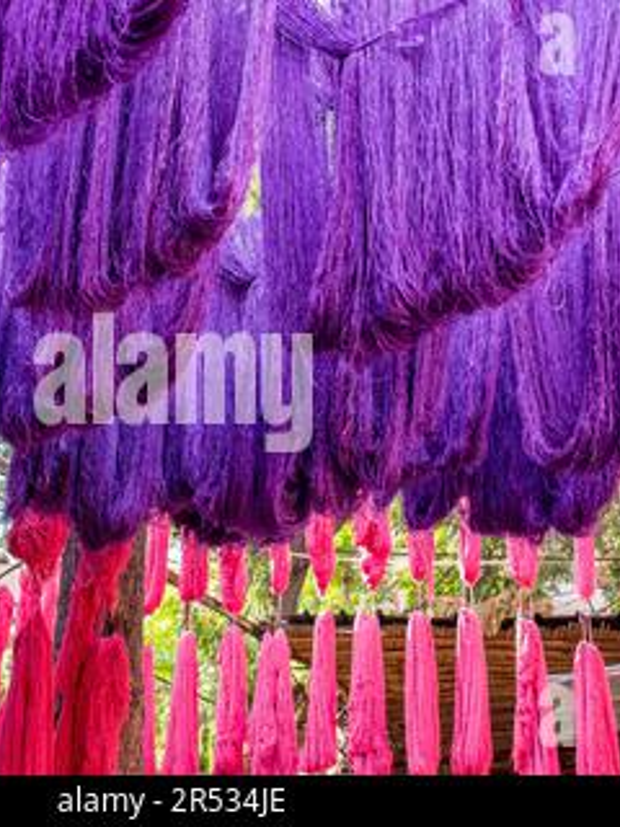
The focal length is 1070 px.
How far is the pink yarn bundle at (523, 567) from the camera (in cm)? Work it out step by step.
Edge pixels: (524, 537), (522, 591)
Actual size ≈ 17.2 cm
Size in the image = sqrt((524 - 522)^2 + (591 - 537)^2) = 54 px
Depth = focal length * actual size / size in the image = 1070 * 17.2 / 54 = 340.8 cm
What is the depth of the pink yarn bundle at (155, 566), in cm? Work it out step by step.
Edge pixels: (160, 516), (153, 613)
Actual size ≈ 35.1 cm
Size in the image = sqrt((160 - 153)^2 + (613 - 516)^2) = 97 px
Depth = focal length * actual size / size in the image = 1070 * 35.1 / 97 = 387.2 cm
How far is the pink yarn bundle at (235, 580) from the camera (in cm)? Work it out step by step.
Edge pixels: (233, 544), (233, 616)
Actual size ≈ 25.4 cm
Size in the image = 616 - 544 = 72 px
Depth = focal length * actual size / size in the image = 1070 * 25.4 / 72 = 377.5 cm
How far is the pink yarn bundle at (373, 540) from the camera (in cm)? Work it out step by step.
Edge pixels: (369, 501), (376, 590)
Actual size ≈ 32.5 cm
Size in the image = sqrt((376 - 369)^2 + (590 - 501)^2) = 89 px
Depth = focal length * actual size / size in the image = 1070 * 32.5 / 89 = 390.7 cm
